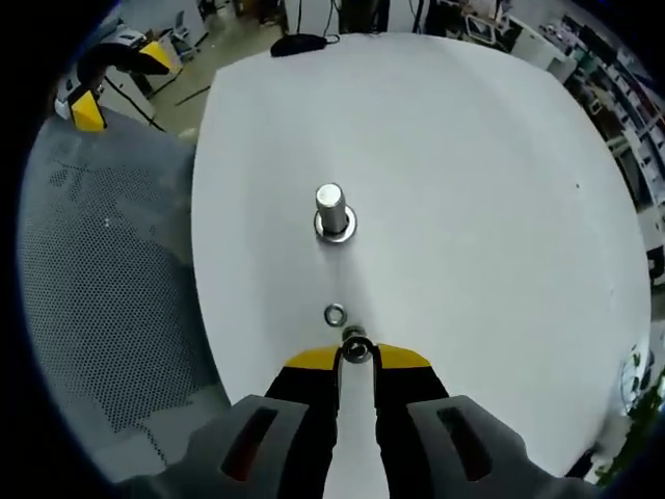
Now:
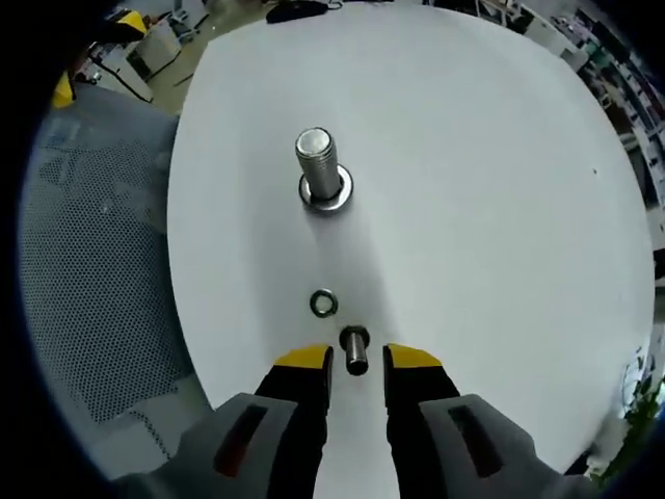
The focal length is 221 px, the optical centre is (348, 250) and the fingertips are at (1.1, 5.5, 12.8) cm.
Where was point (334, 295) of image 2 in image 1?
[344, 309]
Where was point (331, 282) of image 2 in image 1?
[341, 298]
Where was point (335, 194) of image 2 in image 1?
[342, 229]
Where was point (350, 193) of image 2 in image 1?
[355, 228]
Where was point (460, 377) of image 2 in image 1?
[452, 379]
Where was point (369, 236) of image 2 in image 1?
[370, 261]
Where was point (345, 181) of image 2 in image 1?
[350, 218]
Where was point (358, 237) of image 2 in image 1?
[363, 262]
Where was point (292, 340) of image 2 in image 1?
[305, 344]
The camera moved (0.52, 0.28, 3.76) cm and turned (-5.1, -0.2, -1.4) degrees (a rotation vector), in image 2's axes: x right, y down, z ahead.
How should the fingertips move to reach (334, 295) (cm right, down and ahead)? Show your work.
Match in image 1: (344, 309)
Lens distortion: too large to triangulate
Estimated depth ≈ 14.5 cm
Right of the camera = (x - centre x) · depth / focal length = (334 - 348) · 14.5 / 221 = -0.9 cm
Down from the camera = (y - centre y) · depth / focal length = (295 - 250) · 14.5 / 221 = 3.0 cm
From the fingertips = (right, down, depth) - fingertips = (-0.9, 3.0, 14.5) - (1.1, 5.5, 12.8) = (-2.0, -2.5, 1.7) cm
Would the fingertips close on that exact spot? no
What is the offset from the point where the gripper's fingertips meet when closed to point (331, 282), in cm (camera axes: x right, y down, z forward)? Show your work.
Match in image 1: (341, 298)
Lens distortion: small
With the camera's turn undone = (341, 298) rotated by (5.1, 0.2, 1.4) degrees = (341, 278)
Disparity in x = 341 - 331 = 10 px
Pixels from centre = 341 - 348 = -7 px
Depth = (focal length · move right - pixels from centre · move ahead) / disparity = (221 · 0.52 - (-7) · 3.76) / 10 = (114.92 - (-26.32)) / 10 = 141.24 / 10 = 14.1 cm
Right of the camera = (x - centre x) · depth / focal length = (331 - 348) · 14.1 / 221 = -1.1 cm
Down from the camera = (y - centre y) · depth / focal length = (282 - 250) · 14.1 / 221 = 2.0 cm
From the fingertips = (right, down, depth) - fingertips = (-1.1, 2.0, 14.1) - (1.1, 5.5, 12.8) = (-2.2, -3.5, 1.3) cm
Would the fingertips close on that exact spot? no
